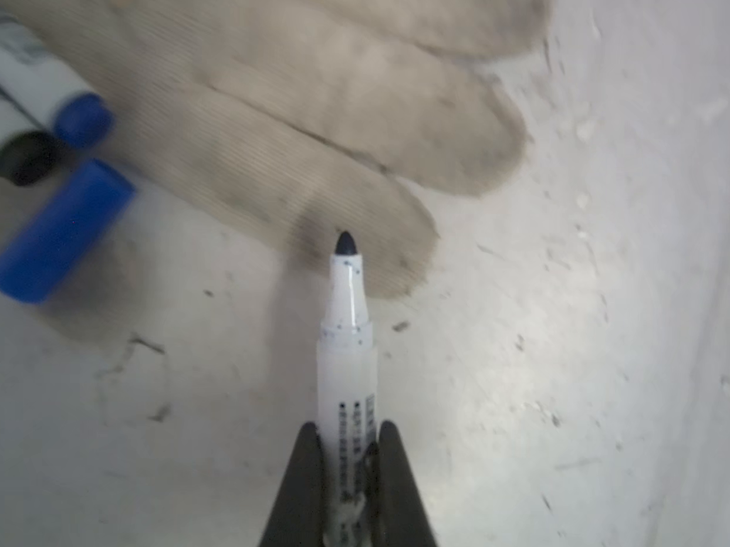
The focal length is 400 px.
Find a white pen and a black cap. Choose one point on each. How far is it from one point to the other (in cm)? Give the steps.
White pen: at (347, 512), depth ≈ 8.1 cm
Black cap: at (23, 160), depth ≈ 9.5 cm
Gap in the image plane ≈ 10.4 cm
Depth gap = 9.5 − 8.1 = 1.4 cm
Distance = √(gap in the image plane² + depth gap²) = √(10.4² + 1.4²) = 10.5 cm
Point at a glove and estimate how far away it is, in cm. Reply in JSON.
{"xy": [250, 33], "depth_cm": 10.3}
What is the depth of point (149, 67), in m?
0.103
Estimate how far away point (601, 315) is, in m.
0.110
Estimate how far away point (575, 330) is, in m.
0.110
